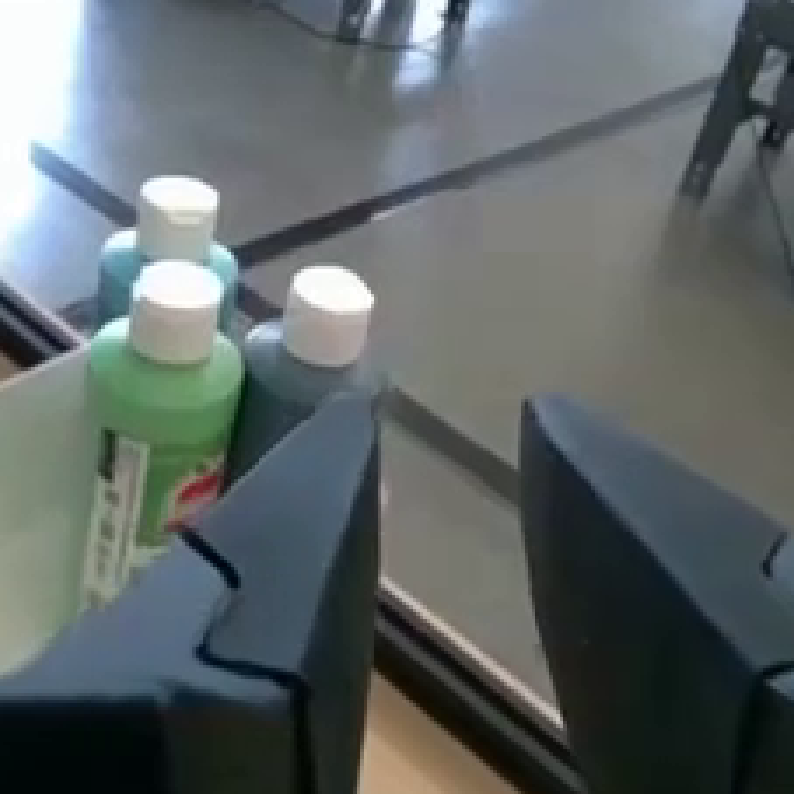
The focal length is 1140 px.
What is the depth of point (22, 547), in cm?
45.3
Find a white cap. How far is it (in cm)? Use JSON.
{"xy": [327, 302], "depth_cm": 36.1}
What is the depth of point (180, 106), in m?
2.871
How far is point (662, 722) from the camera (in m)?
0.075
